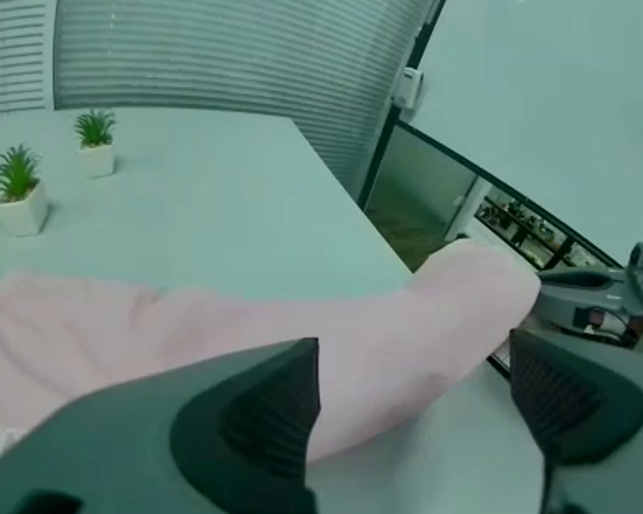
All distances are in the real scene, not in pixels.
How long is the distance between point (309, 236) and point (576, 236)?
53.0 centimetres

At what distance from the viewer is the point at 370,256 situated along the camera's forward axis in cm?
32.0

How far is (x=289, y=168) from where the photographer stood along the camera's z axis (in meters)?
0.45

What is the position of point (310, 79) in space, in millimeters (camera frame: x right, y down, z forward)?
(-67, -546, 688)

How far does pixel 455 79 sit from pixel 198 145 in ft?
2.06

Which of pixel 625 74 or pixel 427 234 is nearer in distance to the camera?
pixel 625 74

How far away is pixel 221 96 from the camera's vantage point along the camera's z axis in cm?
65.0

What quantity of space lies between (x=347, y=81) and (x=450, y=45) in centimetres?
36.6

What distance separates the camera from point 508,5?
290 mm

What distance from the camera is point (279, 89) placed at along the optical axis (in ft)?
2.25

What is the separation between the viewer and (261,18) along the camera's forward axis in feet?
1.70

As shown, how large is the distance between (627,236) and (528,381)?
53.8cm

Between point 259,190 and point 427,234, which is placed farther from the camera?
point 427,234

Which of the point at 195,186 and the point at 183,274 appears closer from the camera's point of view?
the point at 183,274

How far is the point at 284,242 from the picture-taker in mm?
310

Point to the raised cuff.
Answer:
(477, 280)

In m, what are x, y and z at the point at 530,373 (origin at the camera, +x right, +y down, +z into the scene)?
(0.063, 0.042, 0.060)

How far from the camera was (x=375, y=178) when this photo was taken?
0.88 meters
